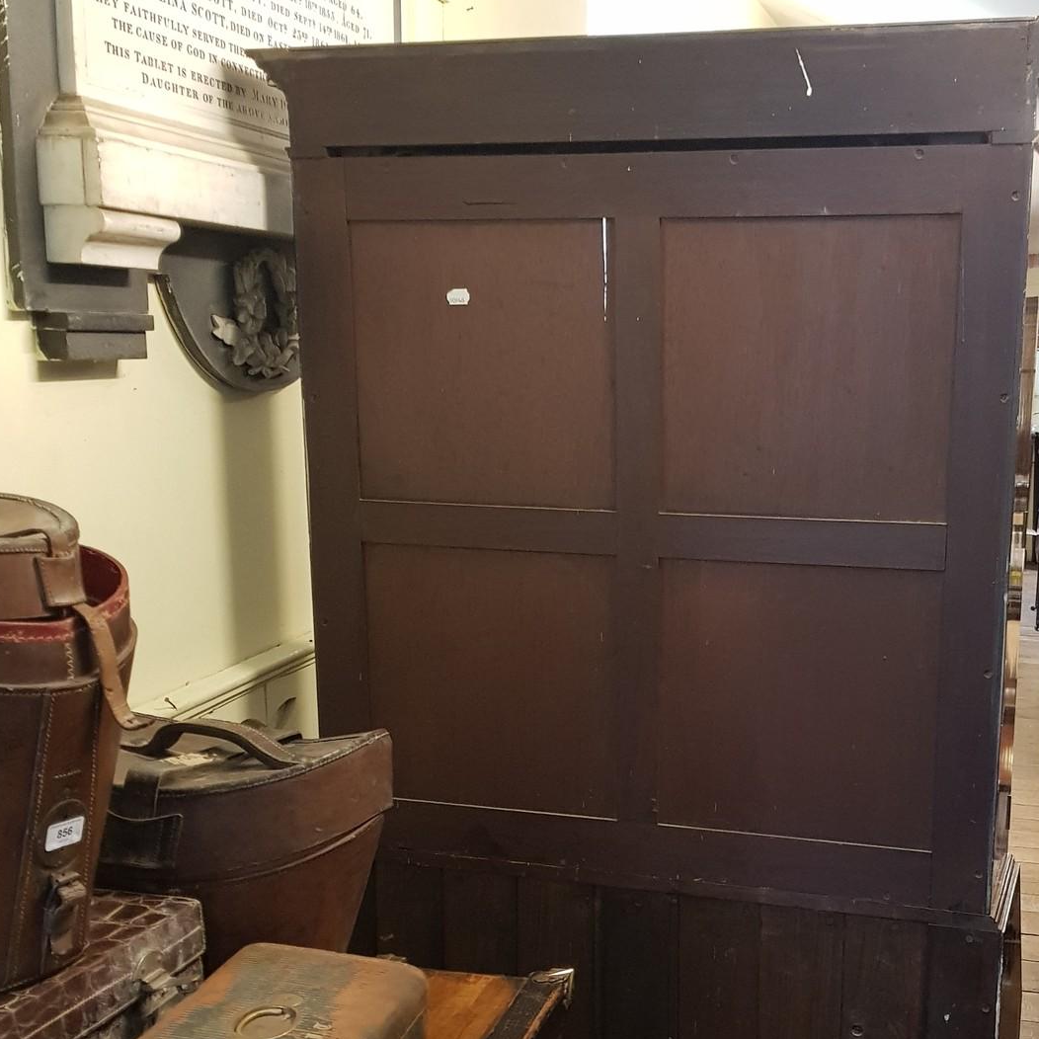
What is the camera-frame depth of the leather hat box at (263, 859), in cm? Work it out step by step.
Opposite edges: (101, 845), (378, 845)
Actual size across the line of sight ≈ 25.1 cm
Size in the image = 378 - 101 = 277 px
Focal length ≈ 1390 px
Depth = focal length * actual size / size in the image = 1390 * 25.1 / 277 = 126.0 cm
